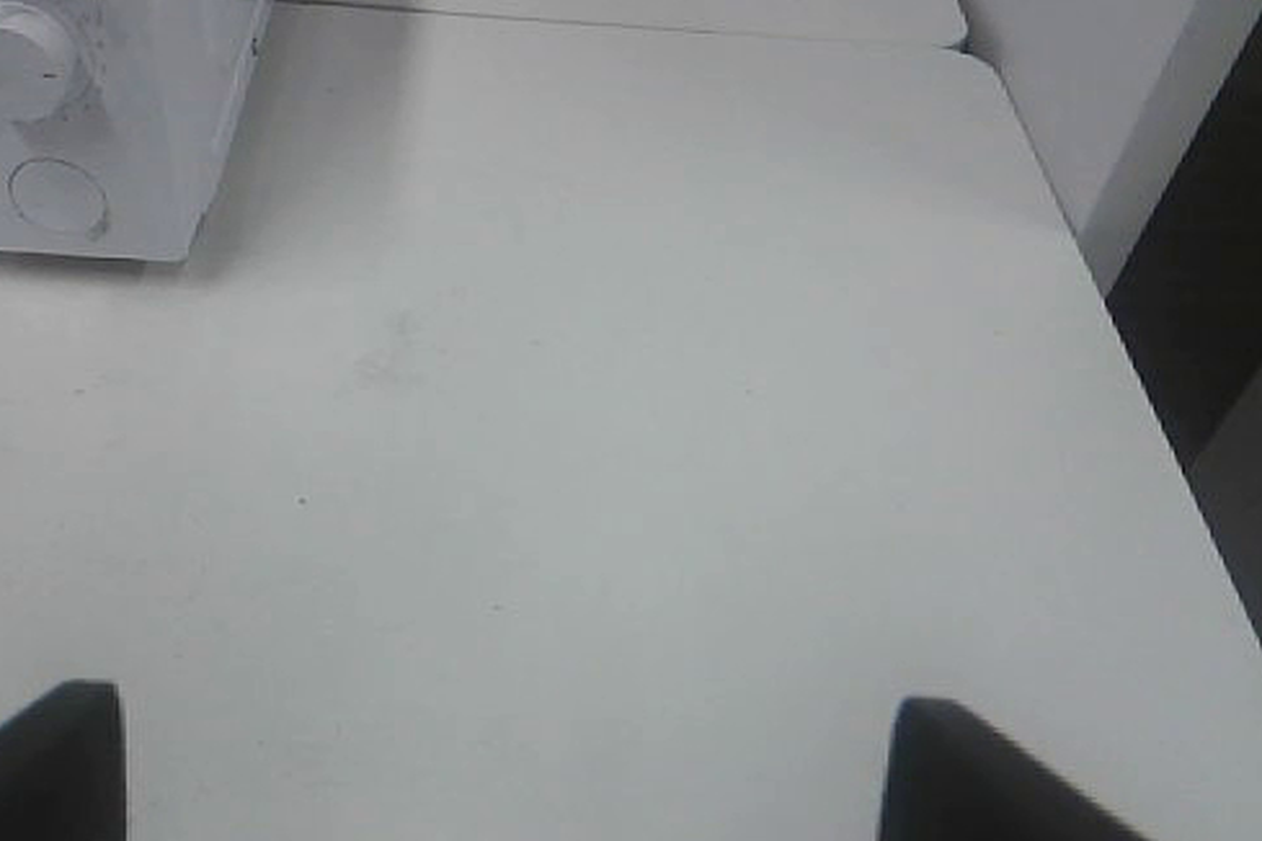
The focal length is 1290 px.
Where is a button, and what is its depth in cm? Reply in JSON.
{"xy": [58, 194], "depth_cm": 49.7}
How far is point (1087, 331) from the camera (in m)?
0.549
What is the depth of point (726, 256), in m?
0.568
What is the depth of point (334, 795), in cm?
38.3
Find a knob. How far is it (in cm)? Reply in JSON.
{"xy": [16, 60], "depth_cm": 44.1}
